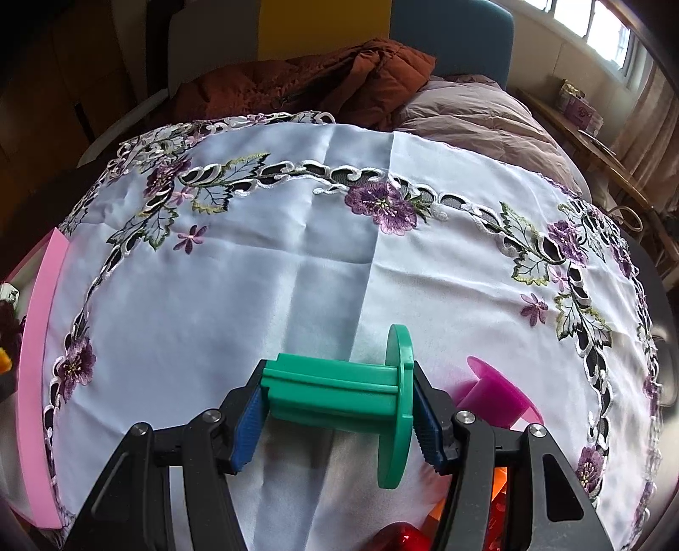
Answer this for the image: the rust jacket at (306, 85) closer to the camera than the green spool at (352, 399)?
No.

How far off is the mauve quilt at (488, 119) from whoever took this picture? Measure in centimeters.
Approximately 31.2 centimeters.

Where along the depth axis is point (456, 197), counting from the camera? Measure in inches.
Approximately 8.1 inches.

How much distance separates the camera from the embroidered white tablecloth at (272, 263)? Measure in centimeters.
Approximately 16.3 centimeters.

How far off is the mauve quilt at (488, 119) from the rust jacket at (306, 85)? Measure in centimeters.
Approximately 34.6 centimeters.

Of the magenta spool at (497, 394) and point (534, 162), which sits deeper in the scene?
Point (534, 162).

